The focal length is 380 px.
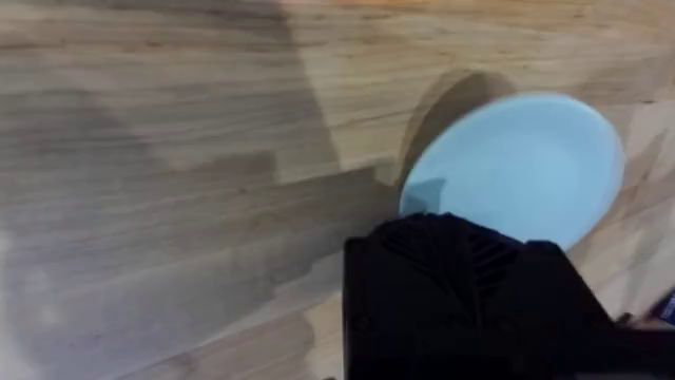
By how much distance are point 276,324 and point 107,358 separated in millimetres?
71

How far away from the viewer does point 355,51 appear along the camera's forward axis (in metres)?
0.149

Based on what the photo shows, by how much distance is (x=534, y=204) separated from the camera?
0.700 feet

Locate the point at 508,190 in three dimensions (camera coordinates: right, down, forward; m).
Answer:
(0.095, -0.002, 0.210)

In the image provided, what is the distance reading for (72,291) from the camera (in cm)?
12.4

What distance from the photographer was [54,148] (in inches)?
4.20

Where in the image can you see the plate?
(518, 168)

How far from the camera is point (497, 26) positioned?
0.189 metres

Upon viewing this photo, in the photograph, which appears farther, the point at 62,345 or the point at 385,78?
the point at 385,78

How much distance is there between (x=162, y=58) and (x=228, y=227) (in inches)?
2.52

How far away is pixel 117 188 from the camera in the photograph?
120 mm

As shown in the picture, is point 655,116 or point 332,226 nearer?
point 332,226

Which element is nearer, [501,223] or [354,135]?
[354,135]

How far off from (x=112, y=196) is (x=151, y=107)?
0.101 ft

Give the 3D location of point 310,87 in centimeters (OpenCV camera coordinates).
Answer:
(-0.9, -4.0, 14.5)

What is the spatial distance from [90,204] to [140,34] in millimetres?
53

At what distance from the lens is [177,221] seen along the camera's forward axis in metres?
0.136

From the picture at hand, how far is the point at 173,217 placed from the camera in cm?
13.4
